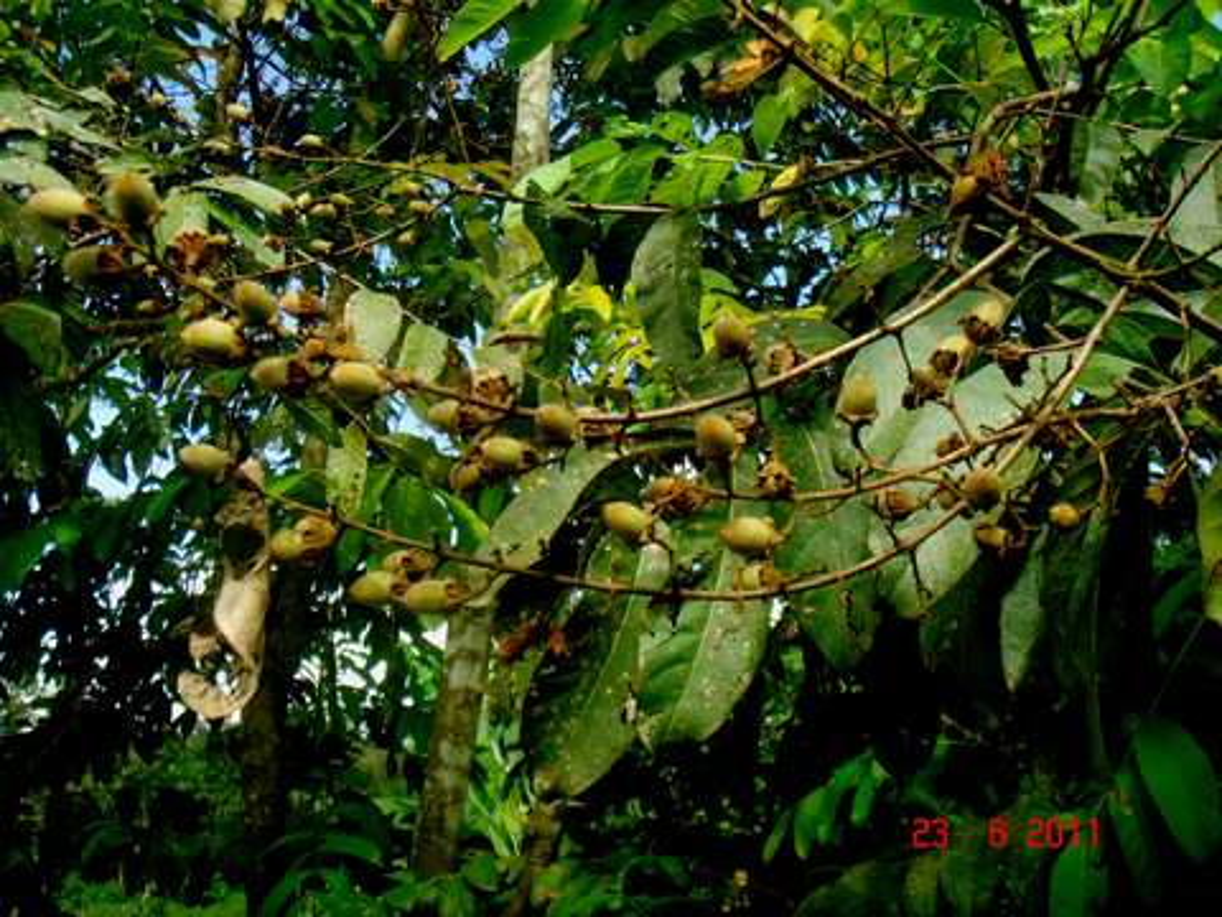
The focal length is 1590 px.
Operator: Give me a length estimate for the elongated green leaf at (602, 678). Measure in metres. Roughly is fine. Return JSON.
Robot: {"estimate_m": 0.17}
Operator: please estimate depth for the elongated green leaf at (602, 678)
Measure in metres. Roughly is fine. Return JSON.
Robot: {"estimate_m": 1.05}
